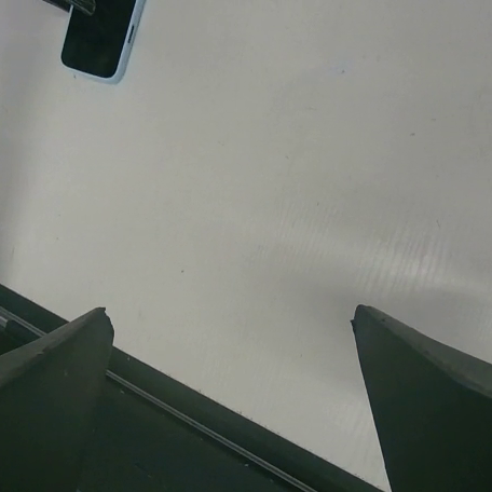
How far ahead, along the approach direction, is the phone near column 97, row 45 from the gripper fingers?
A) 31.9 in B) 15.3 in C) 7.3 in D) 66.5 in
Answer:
B
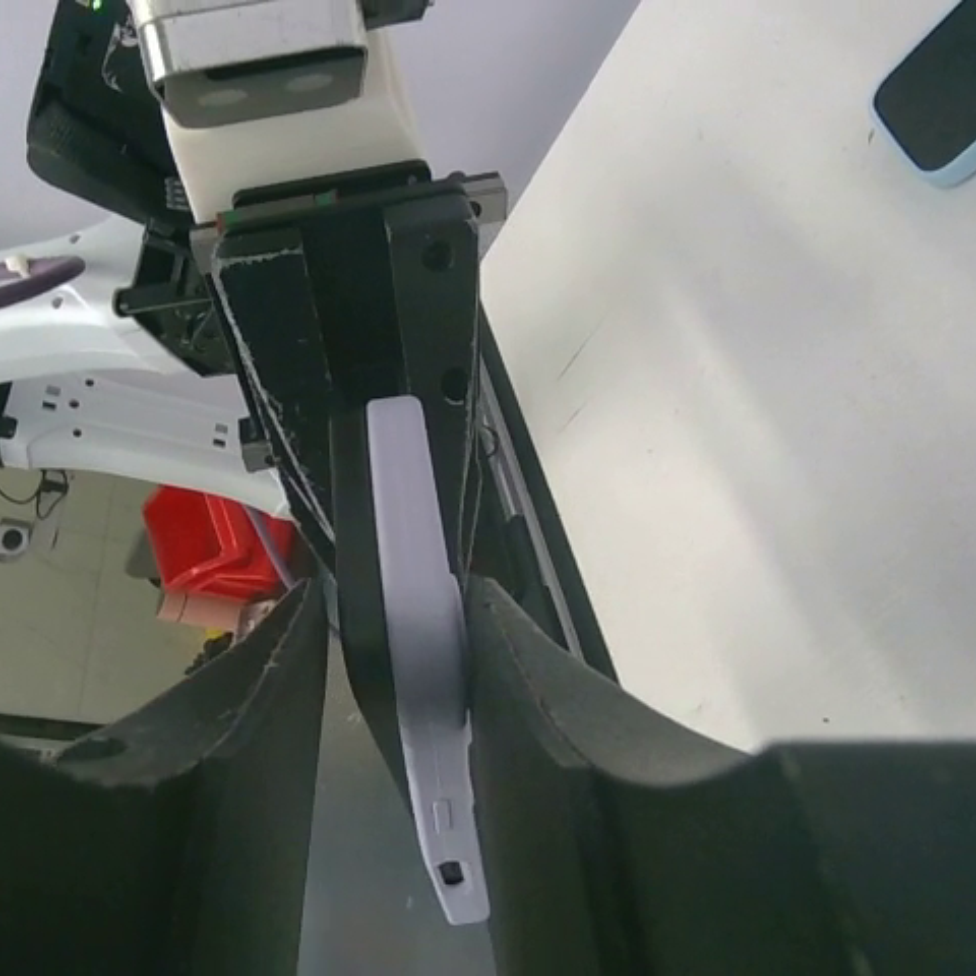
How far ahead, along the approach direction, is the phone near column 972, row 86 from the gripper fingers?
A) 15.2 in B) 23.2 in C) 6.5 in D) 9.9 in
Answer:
D
